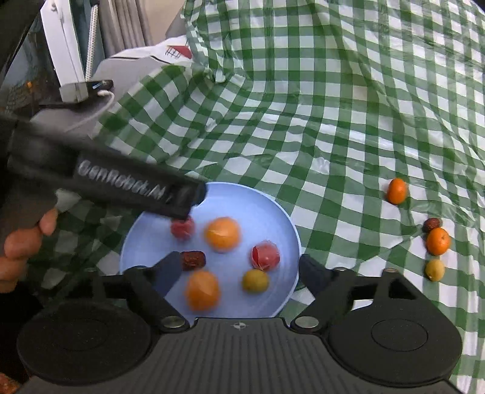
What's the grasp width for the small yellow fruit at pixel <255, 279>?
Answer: 1 inch
